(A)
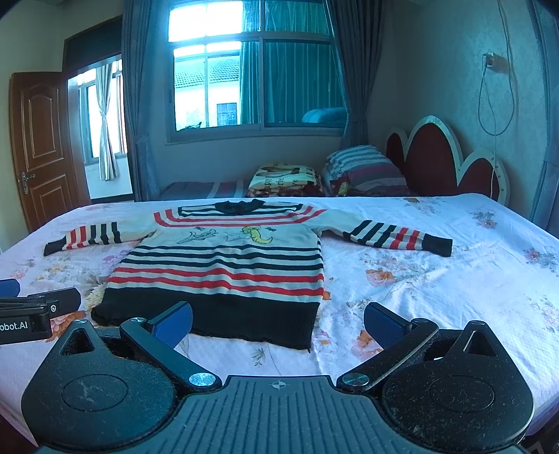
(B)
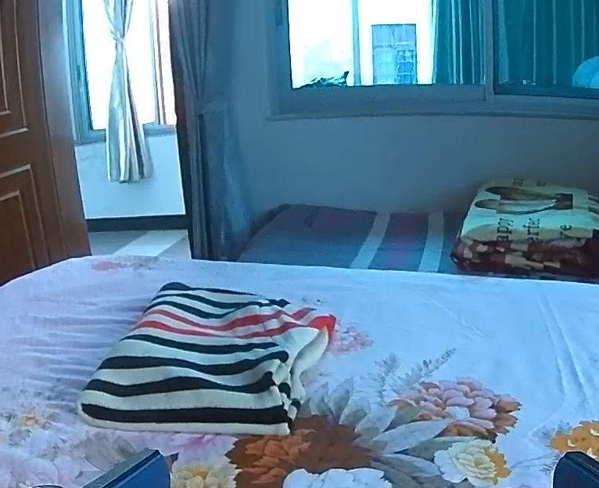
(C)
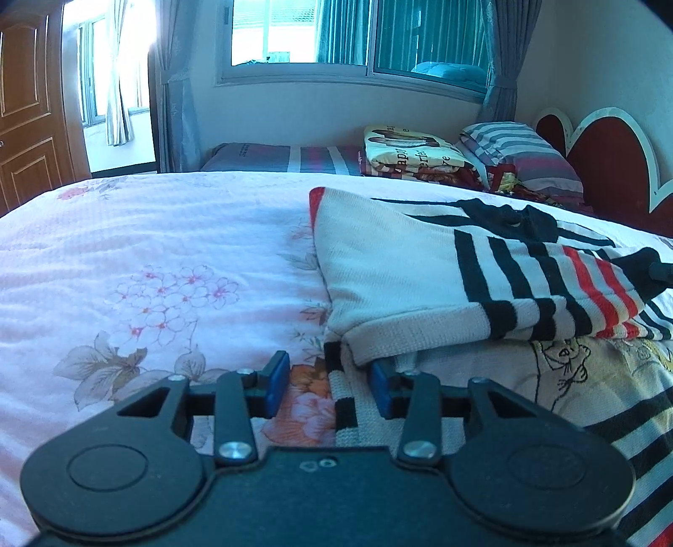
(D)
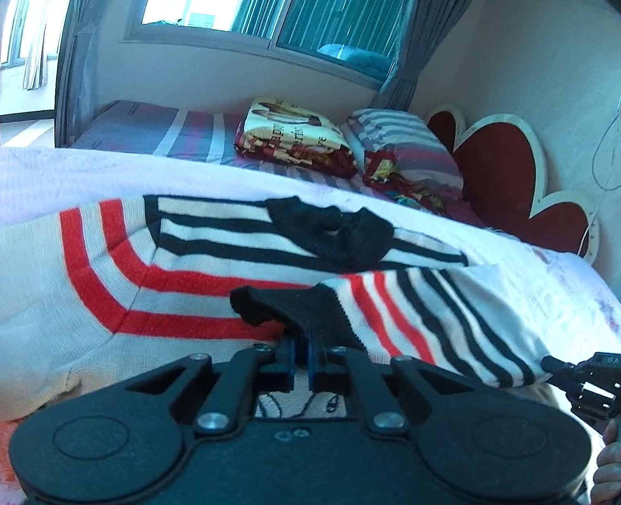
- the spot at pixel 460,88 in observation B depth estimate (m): 2.1
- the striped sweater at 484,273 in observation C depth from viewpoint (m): 0.2
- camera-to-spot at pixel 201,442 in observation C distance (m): 0.1
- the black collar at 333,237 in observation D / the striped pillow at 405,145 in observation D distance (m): 1.2
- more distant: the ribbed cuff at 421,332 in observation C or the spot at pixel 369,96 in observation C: spot at pixel 369,96 in observation C
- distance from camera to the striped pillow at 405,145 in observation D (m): 1.3
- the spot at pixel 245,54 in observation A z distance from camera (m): 1.9
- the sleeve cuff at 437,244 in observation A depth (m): 0.5
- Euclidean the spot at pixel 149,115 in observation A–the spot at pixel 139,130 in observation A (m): 0.2
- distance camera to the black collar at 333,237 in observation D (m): 0.3
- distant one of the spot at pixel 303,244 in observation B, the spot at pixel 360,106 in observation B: spot at pixel 360,106 in observation B
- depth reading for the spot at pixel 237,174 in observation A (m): 2.2
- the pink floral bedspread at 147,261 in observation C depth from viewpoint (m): 0.2
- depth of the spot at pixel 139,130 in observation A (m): 1.8
